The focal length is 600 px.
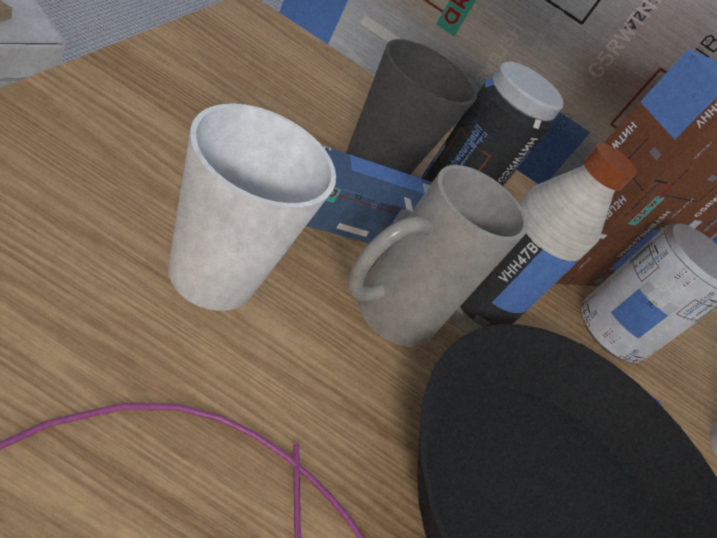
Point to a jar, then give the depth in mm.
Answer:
(500,125), 490 mm

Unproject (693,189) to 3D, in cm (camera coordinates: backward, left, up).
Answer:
(-50.3, -28.1, 6.7)

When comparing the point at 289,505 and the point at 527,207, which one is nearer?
the point at 289,505

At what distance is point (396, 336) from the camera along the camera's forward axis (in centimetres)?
41.5

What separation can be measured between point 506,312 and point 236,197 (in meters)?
0.23

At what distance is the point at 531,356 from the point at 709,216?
10.04 inches

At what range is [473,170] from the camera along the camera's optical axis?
0.39 meters

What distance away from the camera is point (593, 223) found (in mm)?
387

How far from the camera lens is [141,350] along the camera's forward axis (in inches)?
13.02

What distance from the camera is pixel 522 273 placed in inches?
16.28

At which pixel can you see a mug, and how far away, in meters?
[436, 255], 0.367 meters

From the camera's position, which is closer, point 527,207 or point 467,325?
point 527,207

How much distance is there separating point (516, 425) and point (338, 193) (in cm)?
20.7

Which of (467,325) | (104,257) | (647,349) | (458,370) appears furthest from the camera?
(647,349)

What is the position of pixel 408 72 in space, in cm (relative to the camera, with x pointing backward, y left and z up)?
(-53.2, -4.4, 17.5)

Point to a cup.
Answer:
(236, 221)

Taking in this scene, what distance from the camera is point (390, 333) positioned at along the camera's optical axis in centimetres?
41.4

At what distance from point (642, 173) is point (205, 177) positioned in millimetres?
359

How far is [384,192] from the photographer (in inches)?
18.01

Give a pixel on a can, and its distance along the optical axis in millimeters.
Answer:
[654,294], 484 millimeters

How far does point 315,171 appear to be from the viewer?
1.147 feet
